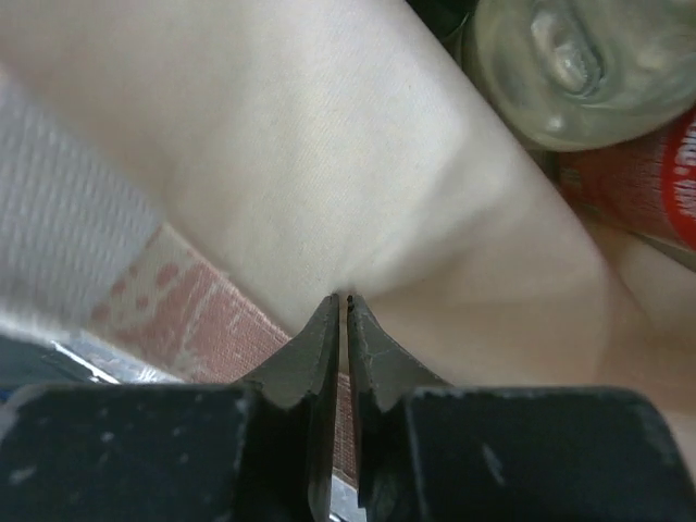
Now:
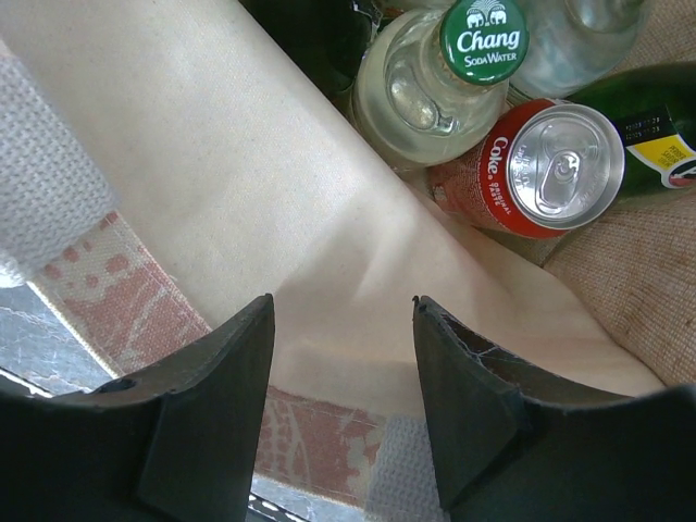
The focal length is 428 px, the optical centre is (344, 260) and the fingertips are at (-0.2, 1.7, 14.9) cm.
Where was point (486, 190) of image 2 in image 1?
[669, 191]
